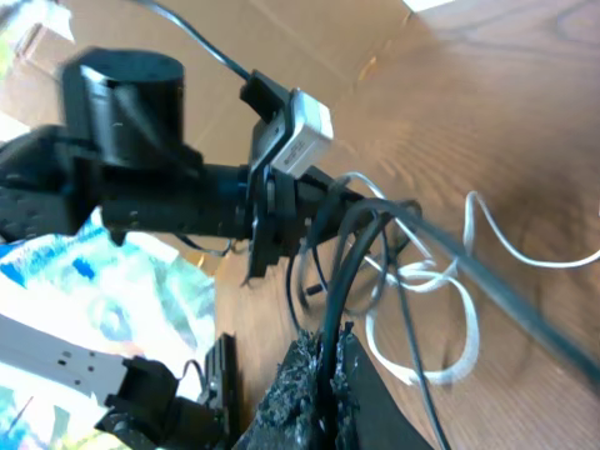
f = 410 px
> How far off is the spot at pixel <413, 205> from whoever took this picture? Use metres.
0.491 metres.
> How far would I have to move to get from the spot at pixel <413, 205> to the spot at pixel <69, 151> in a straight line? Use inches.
14.5 inches.
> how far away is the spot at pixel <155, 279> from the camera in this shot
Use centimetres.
105.7 centimetres.
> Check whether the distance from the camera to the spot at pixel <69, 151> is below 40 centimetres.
Yes.
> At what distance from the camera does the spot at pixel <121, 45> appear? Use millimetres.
854 millimetres.
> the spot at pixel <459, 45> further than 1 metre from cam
No.
